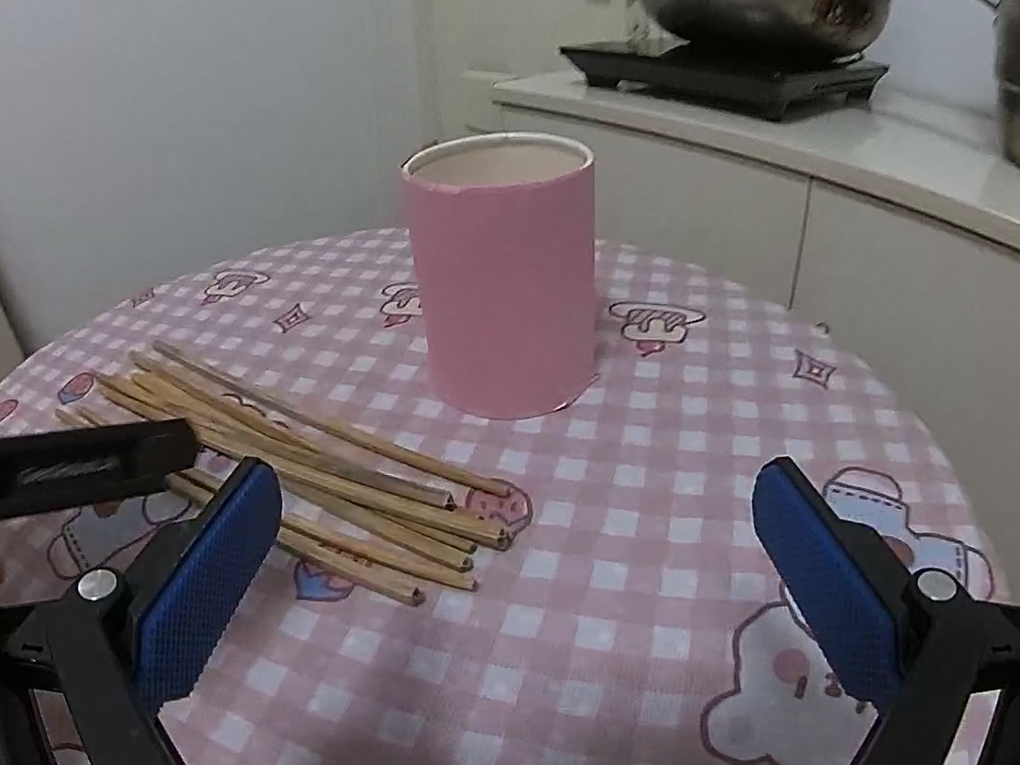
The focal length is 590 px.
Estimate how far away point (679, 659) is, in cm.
14.9
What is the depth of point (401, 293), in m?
0.364
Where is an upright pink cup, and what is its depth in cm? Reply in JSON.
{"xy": [505, 273], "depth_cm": 22.0}
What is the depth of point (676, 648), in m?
0.153
